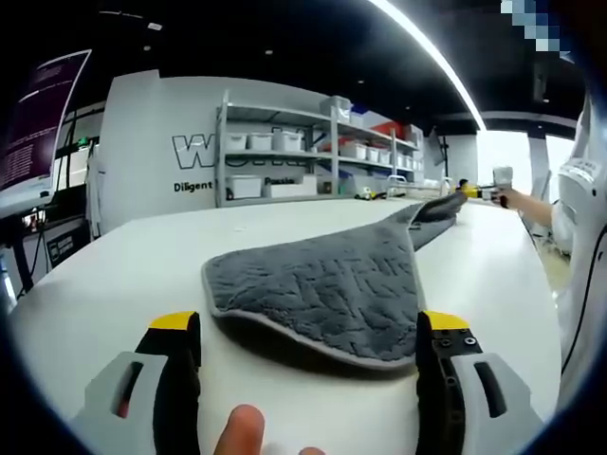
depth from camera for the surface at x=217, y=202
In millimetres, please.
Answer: 2411
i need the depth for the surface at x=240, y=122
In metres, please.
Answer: 2.452
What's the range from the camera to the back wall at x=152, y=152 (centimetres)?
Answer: 185.7
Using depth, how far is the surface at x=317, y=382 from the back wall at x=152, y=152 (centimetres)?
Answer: 284.4
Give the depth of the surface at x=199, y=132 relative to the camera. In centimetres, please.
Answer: 220.1
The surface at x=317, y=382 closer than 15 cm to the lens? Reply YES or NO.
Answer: YES
